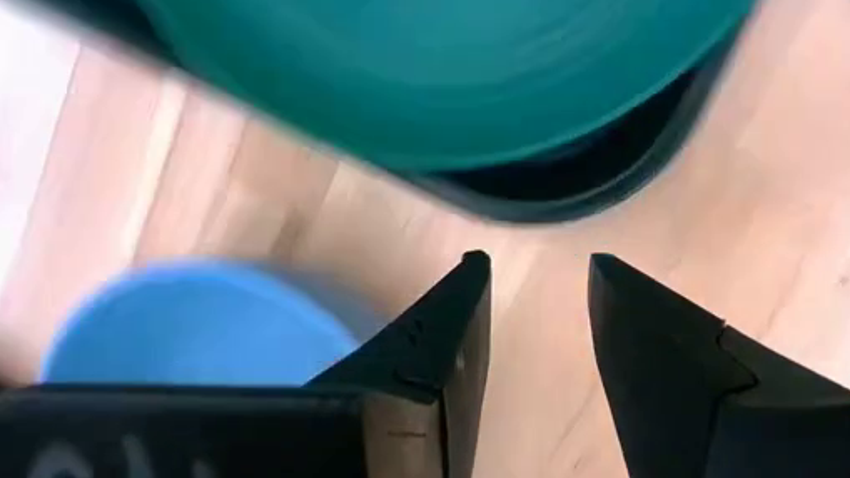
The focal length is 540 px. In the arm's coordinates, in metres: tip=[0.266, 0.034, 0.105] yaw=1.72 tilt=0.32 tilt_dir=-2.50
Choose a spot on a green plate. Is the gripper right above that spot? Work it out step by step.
Green plate: at (436, 14)
Where the gripper would land: (538, 223)
Error right in the image ≈ -0.039 m
Error up in the image ≈ 0.078 m
Image right, in the arm's axes = (cos(yaw), sin(yaw)) = (cos(1.72), sin(1.72)) = (-0.149, 0.989)
Image up, in the arm's axes = (-sin(yaw), cos(yaw)) = (-0.989, -0.149)
Move = error right · image right + error up · image up = -0.039 · (-0.149, 0.989) + 0.078 · (-0.989, -0.149) = (-0.071, -0.050) m
Target = tip + move = (0.266, 0.034) + (-0.071, -0.050) = (0.195, -0.016) m
Length of the move = √((-0.071)² + (-0.050)²) = 0.087 m
Lined up (within 0.02 m)? 0.087 ≥ 0.02, so no
